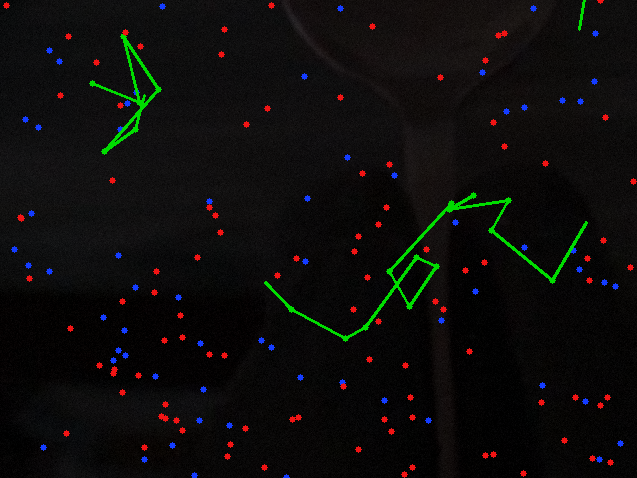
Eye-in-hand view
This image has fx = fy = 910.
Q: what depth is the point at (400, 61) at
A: 122 mm
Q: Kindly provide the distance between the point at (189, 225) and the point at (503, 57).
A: 130 mm
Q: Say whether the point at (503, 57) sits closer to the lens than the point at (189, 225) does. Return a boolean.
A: True
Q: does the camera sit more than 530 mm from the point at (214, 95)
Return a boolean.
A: False
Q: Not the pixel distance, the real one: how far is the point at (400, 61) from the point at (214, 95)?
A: 167 mm
